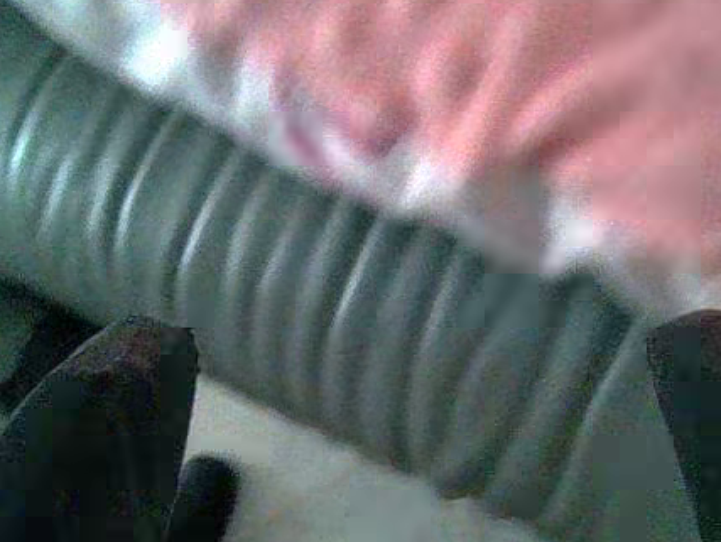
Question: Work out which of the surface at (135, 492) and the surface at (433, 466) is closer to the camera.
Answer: surface at (135, 492)

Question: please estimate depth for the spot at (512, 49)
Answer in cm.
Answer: 14.9

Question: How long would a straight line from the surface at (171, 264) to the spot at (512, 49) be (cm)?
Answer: 14.2

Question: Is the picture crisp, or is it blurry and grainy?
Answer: Blurry and grainy

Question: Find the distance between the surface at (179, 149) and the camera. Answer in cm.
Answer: 23.5

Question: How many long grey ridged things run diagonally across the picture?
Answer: One

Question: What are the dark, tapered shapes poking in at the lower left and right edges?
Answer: The gripper's fingers

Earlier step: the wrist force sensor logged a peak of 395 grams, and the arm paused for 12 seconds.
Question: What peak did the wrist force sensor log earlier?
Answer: 395 grams

